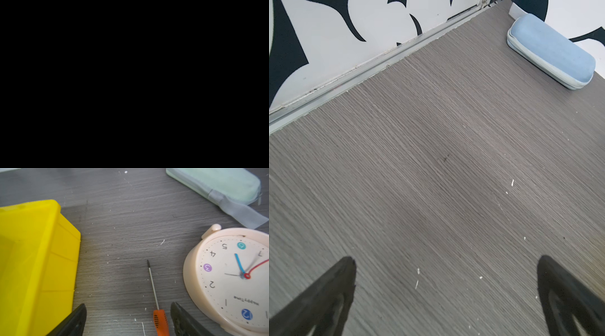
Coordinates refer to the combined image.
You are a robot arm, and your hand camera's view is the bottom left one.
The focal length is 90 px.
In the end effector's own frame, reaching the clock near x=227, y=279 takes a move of 12.5 centimeters right, 0.5 centimeters up and 3.0 centimeters forward.
